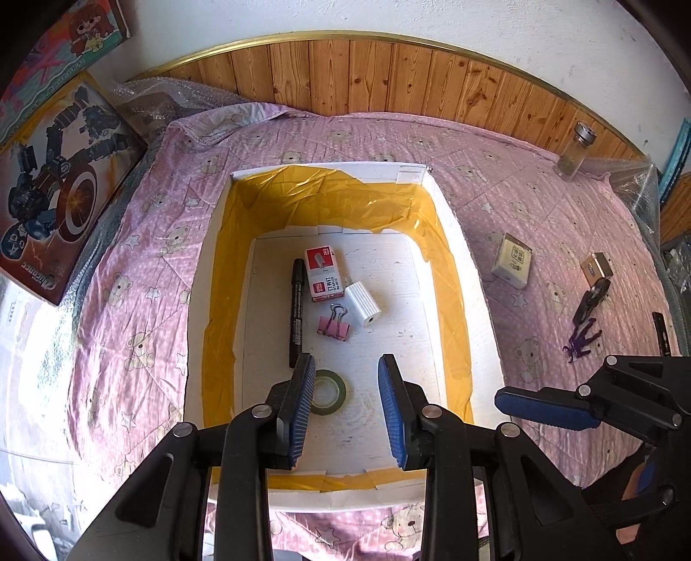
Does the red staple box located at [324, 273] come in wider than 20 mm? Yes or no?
yes
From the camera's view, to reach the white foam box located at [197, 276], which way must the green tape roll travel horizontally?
left
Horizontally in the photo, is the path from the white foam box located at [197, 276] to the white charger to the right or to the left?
right
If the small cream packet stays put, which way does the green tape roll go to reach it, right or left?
right
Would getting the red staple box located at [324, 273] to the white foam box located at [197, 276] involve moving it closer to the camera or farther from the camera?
closer
